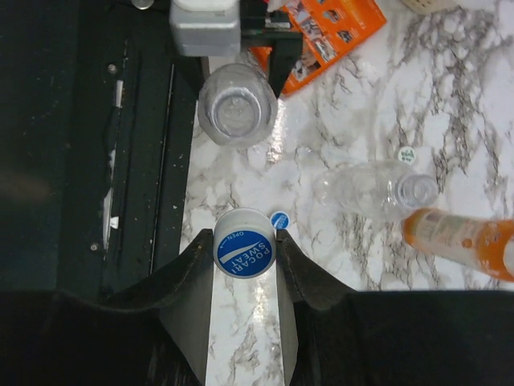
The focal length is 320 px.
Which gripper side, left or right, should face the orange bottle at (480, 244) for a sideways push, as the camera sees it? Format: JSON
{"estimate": "right"}

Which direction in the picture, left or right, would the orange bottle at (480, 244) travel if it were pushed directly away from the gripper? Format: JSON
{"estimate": "right"}

